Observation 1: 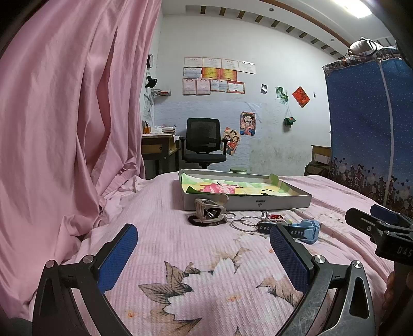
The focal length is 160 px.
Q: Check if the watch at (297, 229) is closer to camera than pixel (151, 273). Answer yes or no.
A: No
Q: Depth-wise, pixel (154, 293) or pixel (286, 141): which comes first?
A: Pixel (154, 293)
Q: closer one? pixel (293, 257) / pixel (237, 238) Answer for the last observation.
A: Pixel (293, 257)
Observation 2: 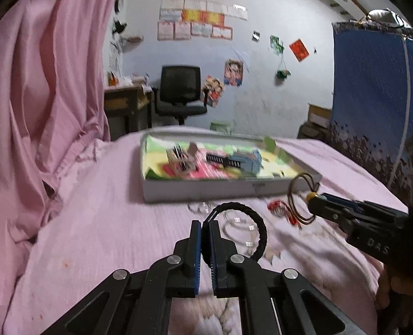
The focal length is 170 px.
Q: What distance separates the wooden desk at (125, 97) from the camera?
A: Approx. 87.5 cm
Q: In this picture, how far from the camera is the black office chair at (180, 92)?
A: Approx. 178.4 cm
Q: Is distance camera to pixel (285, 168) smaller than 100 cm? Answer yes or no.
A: Yes
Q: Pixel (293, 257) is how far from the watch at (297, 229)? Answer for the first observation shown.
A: Approx. 16.9 cm
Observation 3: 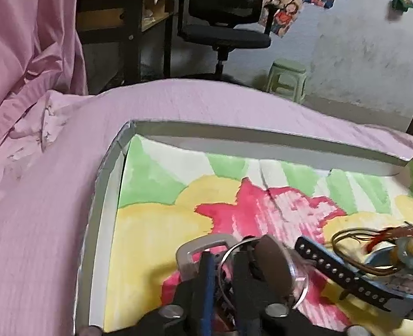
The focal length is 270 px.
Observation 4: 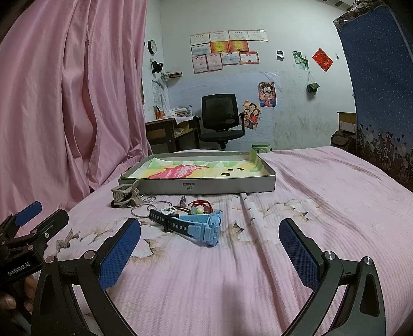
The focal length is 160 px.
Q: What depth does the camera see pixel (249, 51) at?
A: Approx. 183.6 cm
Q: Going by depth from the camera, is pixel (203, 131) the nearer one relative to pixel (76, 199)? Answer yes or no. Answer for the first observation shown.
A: No
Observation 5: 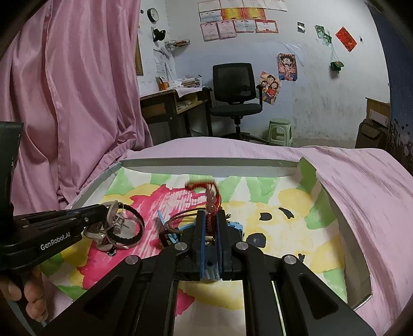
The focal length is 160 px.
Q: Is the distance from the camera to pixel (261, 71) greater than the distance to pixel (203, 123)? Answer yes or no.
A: No
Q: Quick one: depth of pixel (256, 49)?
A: Approx. 136.9 cm
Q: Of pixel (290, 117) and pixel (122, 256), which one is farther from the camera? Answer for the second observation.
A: Pixel (290, 117)
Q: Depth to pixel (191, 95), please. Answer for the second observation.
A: Approx. 182.4 cm
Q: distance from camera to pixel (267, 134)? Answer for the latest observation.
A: Approx. 188.1 cm
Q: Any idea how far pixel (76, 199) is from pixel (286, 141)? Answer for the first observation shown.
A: Approx. 270.9 cm
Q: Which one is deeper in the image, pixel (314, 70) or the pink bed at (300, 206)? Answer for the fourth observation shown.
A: Pixel (314, 70)
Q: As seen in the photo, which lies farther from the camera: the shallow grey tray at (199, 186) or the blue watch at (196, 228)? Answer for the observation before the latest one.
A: The shallow grey tray
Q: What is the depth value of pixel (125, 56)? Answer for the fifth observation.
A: Approx. 61.1 cm
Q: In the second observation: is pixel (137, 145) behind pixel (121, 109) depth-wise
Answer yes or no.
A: No
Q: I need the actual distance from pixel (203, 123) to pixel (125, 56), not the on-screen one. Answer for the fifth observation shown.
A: Approx. 139.2 cm
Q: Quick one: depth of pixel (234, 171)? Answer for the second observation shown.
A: Approx. 32.6 cm
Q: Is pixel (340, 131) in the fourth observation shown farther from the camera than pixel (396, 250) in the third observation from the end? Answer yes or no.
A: Yes
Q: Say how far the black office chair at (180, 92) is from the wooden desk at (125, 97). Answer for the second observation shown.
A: Approx. 101.6 cm
